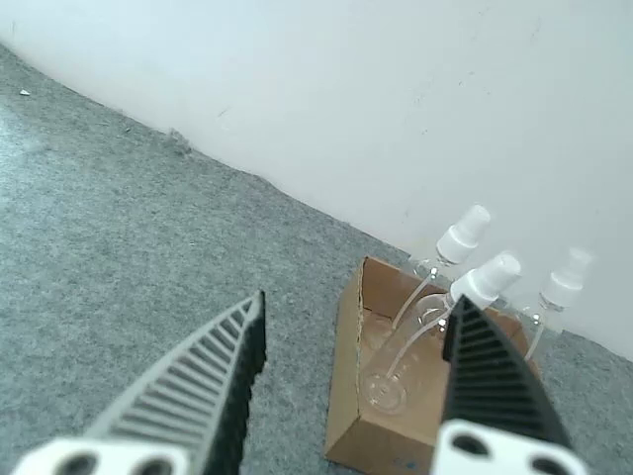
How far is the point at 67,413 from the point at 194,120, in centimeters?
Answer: approx. 33.4 cm
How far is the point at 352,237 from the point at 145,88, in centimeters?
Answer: approx. 27.5 cm
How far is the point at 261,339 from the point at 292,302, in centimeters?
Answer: approx. 26.1 cm
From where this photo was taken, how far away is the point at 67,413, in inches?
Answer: approx. 9.6 in
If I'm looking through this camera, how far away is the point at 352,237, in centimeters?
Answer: approx. 49.7 cm
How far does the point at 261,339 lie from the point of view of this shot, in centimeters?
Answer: approx. 11.9 cm
